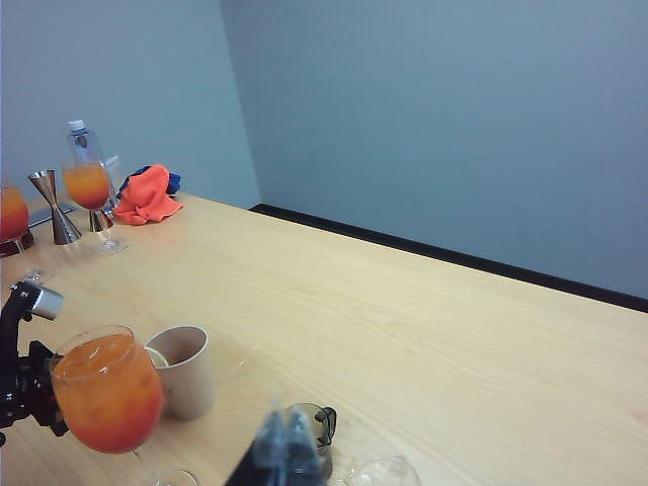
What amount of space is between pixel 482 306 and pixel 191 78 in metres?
1.984

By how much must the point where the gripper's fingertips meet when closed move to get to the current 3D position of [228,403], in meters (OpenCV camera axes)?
(-0.117, 0.163, 0.476)

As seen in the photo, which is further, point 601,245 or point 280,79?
point 280,79

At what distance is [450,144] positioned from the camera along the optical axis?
180.4 cm

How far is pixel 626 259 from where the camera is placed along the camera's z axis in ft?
5.198

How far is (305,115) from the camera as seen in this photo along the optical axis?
7.360 ft

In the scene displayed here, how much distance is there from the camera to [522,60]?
4.876 feet

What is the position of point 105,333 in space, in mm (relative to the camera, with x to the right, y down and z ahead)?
(-192, 79, 397)

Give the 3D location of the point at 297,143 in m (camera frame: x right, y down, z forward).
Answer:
(-0.170, -0.511, 2.391)

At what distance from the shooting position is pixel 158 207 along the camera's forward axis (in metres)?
1.139

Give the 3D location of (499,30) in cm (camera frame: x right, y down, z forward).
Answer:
(54.5, -67.6, 148.5)

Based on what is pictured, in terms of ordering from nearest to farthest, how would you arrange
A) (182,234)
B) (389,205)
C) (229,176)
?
(182,234), (389,205), (229,176)

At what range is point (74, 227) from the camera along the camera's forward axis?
1.082m

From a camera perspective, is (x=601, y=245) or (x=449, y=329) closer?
(x=449, y=329)

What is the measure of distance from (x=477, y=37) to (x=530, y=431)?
1397mm

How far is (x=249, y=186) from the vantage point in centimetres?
273.1

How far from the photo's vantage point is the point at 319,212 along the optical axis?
8.392 feet

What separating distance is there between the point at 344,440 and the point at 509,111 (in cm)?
141.0

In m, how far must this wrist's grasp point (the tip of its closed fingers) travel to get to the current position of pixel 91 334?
0.363

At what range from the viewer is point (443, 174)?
1889mm

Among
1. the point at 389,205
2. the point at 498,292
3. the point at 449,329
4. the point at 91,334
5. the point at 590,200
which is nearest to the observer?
the point at 91,334

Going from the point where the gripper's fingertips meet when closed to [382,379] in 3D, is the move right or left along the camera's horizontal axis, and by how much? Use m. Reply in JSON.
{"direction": "right", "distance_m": 0.075}

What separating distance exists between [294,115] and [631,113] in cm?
144.1

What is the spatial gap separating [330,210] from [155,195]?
1426mm

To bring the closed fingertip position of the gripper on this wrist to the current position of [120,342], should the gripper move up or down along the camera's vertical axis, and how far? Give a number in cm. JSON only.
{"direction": "down", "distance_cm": 4.8}

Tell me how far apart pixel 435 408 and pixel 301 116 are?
1935 mm
